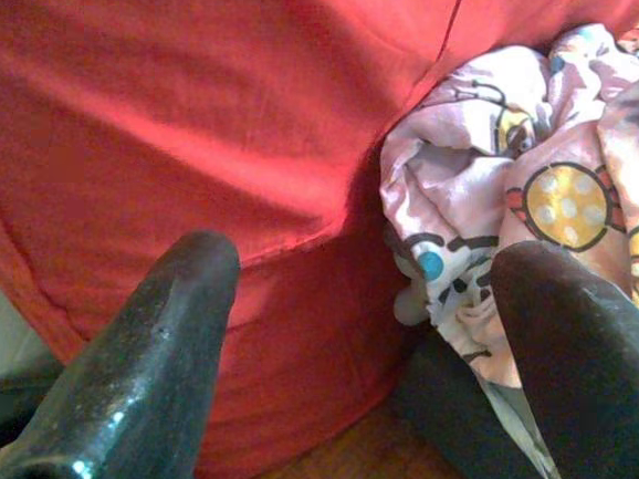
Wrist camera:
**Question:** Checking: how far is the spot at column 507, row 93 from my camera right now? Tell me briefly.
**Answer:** From the lens, the spot at column 507, row 93 is about 39.2 cm away.

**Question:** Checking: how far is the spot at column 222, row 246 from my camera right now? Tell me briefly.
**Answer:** From the lens, the spot at column 222, row 246 is about 9.2 cm away.

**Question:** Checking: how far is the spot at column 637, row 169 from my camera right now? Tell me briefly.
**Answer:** From the lens, the spot at column 637, row 169 is about 32.0 cm away.

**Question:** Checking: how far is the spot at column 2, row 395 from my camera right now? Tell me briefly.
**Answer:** From the lens, the spot at column 2, row 395 is about 46.3 cm away.

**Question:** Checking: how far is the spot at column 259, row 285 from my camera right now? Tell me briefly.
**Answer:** From the lens, the spot at column 259, row 285 is about 41.2 cm away.

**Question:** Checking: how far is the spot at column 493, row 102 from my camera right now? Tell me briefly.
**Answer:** From the lens, the spot at column 493, row 102 is about 38.5 cm away.

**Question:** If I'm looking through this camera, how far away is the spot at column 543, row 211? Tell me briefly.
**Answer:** The spot at column 543, row 211 appears at a camera distance of 33.9 cm.

